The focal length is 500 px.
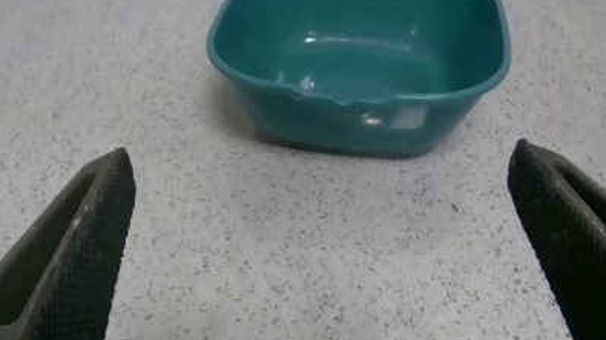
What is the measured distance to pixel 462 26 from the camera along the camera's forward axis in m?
0.435

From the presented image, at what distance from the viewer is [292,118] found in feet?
1.145

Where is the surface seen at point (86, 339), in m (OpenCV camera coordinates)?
(-0.039, 0.031, 0.087)

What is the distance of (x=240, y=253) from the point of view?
319mm

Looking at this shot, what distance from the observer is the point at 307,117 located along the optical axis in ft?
1.131

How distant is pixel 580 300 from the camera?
93mm

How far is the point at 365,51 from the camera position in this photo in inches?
18.63

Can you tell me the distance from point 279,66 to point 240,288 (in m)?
0.227

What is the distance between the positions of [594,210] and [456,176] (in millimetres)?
274

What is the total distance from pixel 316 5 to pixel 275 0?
43 mm

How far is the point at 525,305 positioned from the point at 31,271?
0.282 metres

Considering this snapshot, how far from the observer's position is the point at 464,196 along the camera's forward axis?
0.353 meters

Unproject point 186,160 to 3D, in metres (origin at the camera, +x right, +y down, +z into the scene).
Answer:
(-0.090, -0.008, 0.380)

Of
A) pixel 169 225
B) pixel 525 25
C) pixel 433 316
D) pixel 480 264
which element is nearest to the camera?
pixel 433 316

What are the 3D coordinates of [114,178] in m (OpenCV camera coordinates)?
(-0.040, 0.002, 0.104)

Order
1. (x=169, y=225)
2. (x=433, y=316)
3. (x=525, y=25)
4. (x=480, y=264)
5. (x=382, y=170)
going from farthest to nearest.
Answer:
(x=525, y=25) > (x=382, y=170) > (x=169, y=225) > (x=480, y=264) > (x=433, y=316)

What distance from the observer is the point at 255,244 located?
32.4 cm

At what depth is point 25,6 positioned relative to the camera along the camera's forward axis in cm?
56.5

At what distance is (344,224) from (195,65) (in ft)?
0.769

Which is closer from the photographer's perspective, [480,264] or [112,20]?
[480,264]

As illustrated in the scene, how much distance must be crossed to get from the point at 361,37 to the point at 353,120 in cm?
16.9

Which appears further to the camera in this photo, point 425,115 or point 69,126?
point 69,126

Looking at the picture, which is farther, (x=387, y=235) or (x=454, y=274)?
(x=387, y=235)
